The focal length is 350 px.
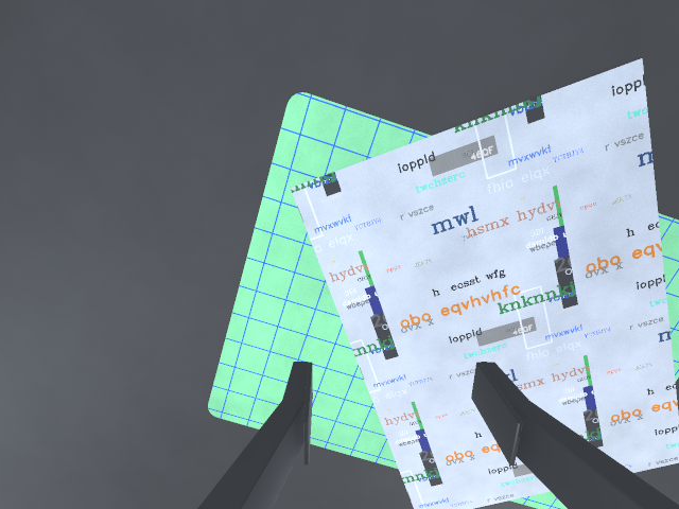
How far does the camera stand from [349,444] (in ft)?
0.904

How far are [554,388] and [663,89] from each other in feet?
0.660

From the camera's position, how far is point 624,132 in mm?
209

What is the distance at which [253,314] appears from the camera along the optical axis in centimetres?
24.3

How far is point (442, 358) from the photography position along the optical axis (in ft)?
0.830

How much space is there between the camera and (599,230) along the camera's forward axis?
22.6cm

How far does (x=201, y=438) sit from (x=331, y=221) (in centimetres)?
20.6

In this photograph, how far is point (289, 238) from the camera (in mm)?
227

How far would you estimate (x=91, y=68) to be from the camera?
7.80 inches

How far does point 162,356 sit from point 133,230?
0.096m

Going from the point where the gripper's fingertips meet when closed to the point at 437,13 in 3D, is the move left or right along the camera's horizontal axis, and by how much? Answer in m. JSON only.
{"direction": "right", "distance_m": 0.029}

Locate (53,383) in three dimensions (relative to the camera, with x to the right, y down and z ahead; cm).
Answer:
(-22.2, 10.0, 26.0)

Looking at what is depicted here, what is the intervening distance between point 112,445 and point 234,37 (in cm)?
31.8

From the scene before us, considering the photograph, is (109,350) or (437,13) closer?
(437,13)

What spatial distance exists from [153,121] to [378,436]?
0.273 meters

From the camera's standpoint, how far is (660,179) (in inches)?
8.57

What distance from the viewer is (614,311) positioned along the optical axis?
0.794ft

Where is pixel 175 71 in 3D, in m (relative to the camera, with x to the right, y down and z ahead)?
(-0.096, -0.107, 0.199)

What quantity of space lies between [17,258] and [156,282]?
0.097 metres

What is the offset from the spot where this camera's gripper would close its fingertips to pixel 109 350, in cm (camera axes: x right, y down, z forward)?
(-19.6, 1.3, 8.9)

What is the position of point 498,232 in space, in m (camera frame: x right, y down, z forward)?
(0.101, -0.014, 0.226)
